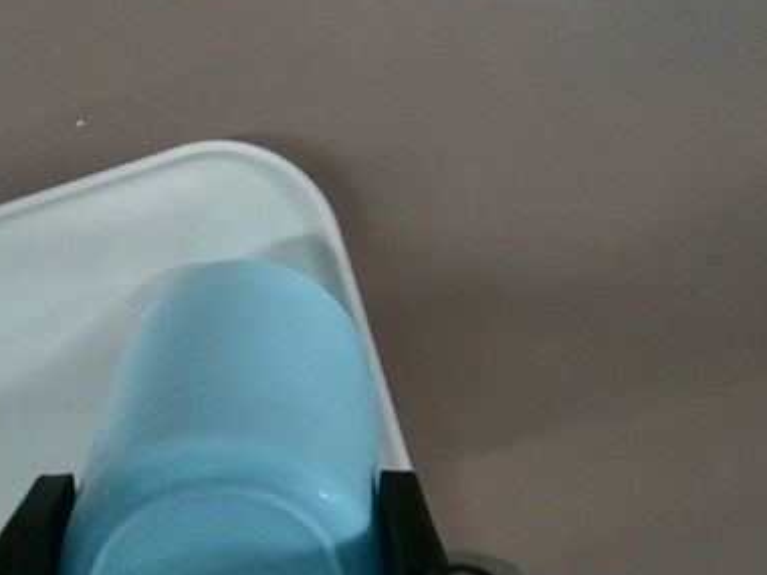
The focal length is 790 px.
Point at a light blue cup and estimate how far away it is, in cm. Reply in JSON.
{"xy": [223, 567], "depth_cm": 12.8}
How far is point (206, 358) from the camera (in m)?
0.161
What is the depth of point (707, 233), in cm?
23.1
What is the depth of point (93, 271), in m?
0.232
